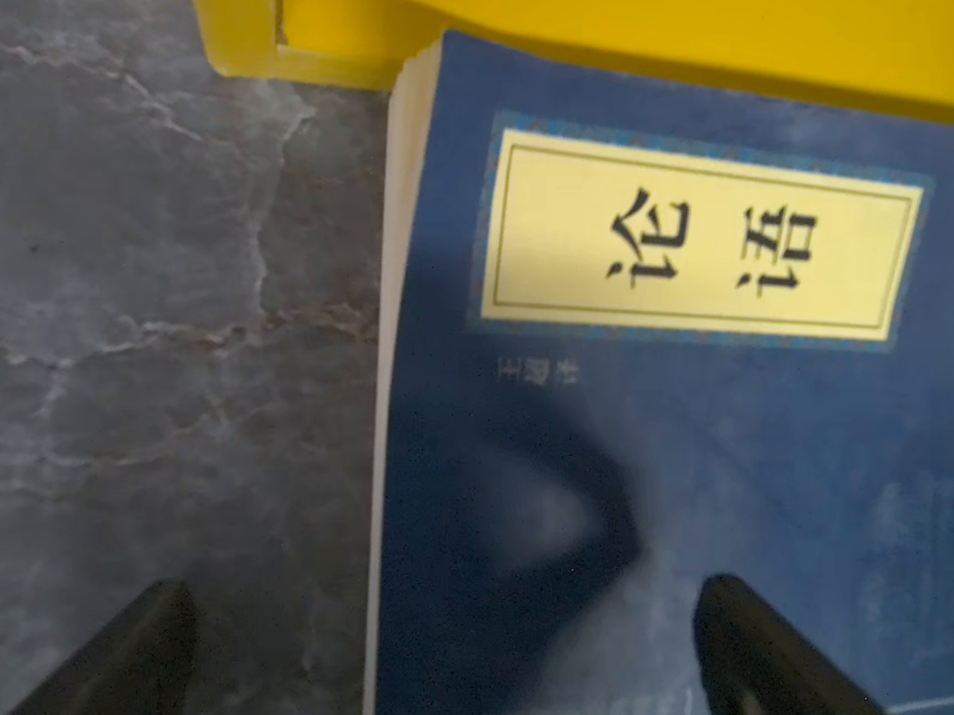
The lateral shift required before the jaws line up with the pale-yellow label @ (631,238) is thirty-five millimetres right.
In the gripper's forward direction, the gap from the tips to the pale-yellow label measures thirty-one millimetres.
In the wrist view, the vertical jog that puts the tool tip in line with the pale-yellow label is fifty-two millimetres up.
